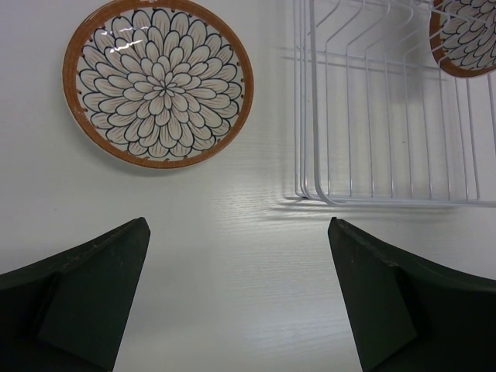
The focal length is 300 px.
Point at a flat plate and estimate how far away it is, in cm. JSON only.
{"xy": [158, 83], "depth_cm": 35.5}
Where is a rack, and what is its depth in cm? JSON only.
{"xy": [372, 116], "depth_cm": 42.4}
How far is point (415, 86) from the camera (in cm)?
44.9
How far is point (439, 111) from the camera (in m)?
0.453
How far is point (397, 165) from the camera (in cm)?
42.2
